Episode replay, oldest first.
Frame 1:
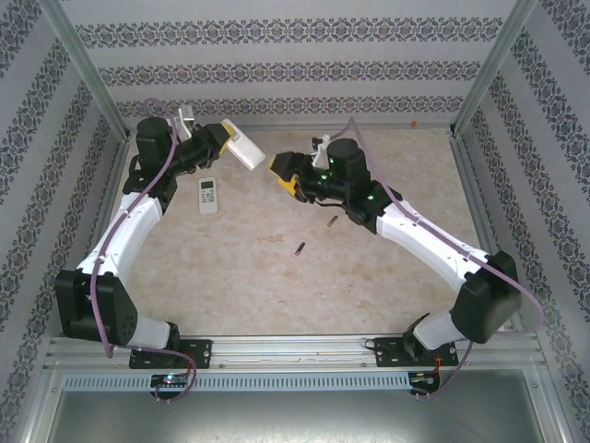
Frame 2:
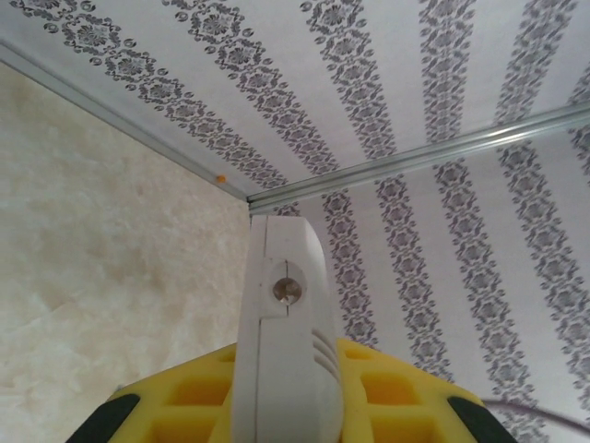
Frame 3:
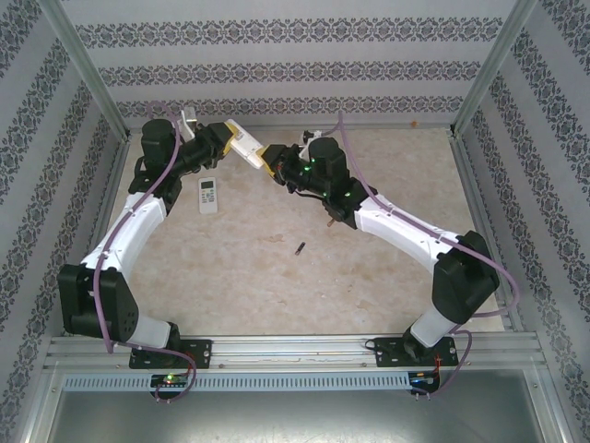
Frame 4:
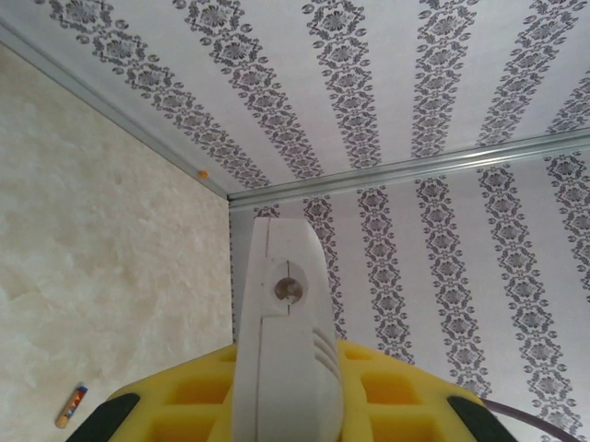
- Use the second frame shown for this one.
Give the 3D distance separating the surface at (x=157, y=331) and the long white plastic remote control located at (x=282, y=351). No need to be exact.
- About 509 millimeters.
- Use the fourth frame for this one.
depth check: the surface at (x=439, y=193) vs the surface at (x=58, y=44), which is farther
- The surface at (x=439, y=193).
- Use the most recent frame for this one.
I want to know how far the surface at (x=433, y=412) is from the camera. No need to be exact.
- About 59 millimeters.
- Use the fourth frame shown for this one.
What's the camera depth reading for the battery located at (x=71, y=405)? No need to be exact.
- About 384 millimeters.
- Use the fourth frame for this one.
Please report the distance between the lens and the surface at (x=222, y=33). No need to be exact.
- About 449 millimeters.
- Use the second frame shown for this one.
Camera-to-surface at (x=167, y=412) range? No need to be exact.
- About 58 millimeters.
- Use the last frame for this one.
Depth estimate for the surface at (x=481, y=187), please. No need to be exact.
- About 795 millimeters.
